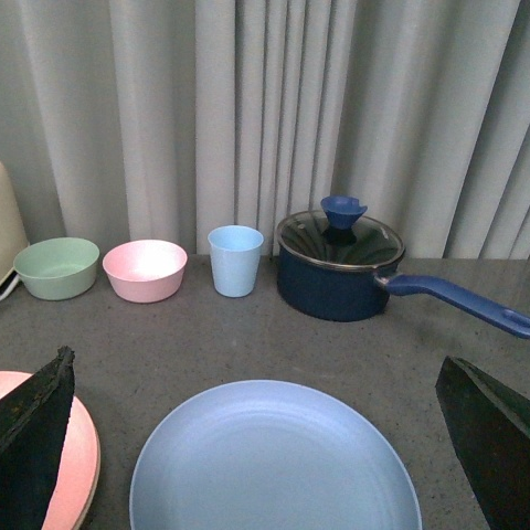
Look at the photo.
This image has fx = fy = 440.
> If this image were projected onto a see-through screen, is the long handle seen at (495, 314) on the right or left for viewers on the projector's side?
Right
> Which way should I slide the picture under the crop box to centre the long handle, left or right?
Left
